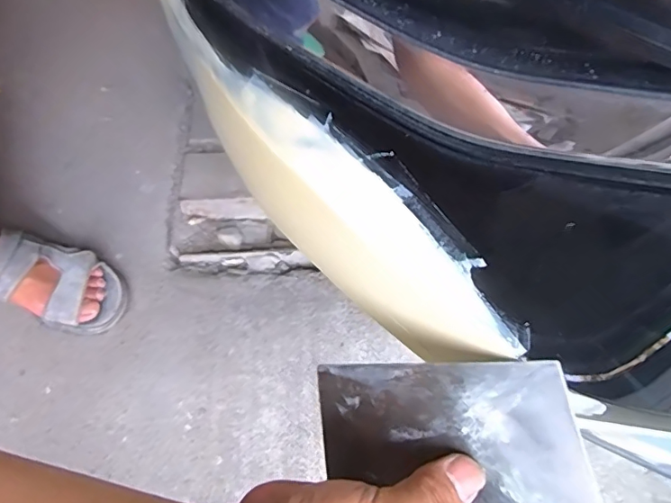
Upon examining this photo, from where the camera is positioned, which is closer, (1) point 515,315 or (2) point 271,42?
(1) point 515,315

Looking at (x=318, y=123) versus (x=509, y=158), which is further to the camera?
(x=318, y=123)

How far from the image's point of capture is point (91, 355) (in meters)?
0.637

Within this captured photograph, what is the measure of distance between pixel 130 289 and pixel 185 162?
0.773 feet

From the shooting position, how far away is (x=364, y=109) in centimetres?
25.5

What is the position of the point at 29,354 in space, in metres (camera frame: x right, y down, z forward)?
(-0.386, 0.130, 0.633)

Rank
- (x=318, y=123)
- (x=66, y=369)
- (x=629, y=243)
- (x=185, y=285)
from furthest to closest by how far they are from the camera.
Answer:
(x=185, y=285) > (x=66, y=369) > (x=318, y=123) > (x=629, y=243)

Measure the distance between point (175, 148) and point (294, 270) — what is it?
298 millimetres

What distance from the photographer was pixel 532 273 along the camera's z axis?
0.749 ft

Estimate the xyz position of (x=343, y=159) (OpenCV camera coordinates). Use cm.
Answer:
(0.4, -4.7, 26.0)

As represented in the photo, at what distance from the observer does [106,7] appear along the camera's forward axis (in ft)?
3.609

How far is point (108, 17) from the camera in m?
1.059

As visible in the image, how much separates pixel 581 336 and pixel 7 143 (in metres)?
0.913

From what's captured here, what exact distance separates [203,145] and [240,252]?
210 millimetres

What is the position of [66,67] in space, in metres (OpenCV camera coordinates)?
(-0.504, -0.345, 0.946)

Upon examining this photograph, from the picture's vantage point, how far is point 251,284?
71.5 centimetres

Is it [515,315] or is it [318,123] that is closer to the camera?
[515,315]

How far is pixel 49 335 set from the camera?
2.149 ft

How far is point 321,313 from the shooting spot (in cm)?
69.0

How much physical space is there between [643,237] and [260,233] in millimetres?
648

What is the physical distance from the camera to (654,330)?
0.690 ft

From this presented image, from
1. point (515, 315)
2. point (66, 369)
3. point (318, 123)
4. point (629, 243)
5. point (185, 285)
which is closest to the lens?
point (629, 243)

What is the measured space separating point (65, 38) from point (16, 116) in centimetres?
24.2
